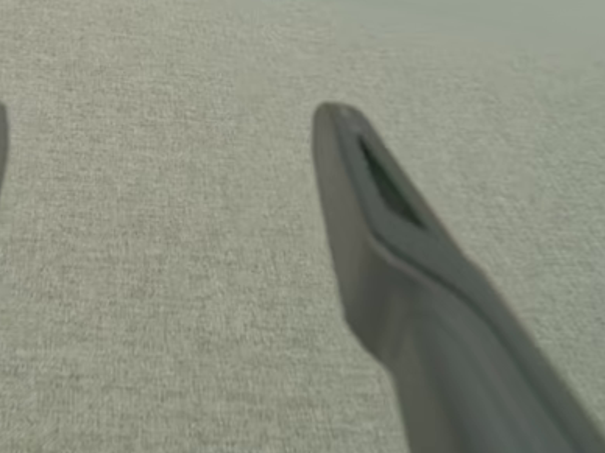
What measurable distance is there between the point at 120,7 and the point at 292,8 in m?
0.10

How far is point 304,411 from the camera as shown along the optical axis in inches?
8.77

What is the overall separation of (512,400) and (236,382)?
0.15m

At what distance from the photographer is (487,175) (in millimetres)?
329

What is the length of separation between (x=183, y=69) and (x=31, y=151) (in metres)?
0.09

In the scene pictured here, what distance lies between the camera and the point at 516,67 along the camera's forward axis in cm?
42.3

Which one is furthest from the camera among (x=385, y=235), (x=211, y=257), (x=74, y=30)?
(x=74, y=30)

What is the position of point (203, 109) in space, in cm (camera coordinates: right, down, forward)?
(-3.9, -4.7, 30.4)

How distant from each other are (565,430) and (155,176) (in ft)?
0.69

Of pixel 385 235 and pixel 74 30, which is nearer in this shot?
pixel 385 235

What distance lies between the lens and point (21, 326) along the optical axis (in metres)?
0.21

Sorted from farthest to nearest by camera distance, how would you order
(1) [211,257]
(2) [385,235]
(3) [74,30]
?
(3) [74,30] > (1) [211,257] > (2) [385,235]

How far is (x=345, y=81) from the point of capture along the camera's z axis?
35.6cm

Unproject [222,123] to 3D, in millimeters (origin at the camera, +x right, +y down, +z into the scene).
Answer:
(-31, -40, 301)

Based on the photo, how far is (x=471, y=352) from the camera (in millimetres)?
76

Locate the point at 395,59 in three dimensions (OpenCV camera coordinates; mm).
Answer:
(47, -84, 391)

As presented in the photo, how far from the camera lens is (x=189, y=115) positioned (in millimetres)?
298

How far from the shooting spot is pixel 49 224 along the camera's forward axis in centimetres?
23.5

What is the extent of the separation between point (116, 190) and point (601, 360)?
16.3 cm

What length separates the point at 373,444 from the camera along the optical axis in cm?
22.3

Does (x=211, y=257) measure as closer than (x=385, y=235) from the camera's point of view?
No

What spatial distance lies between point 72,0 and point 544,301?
241mm
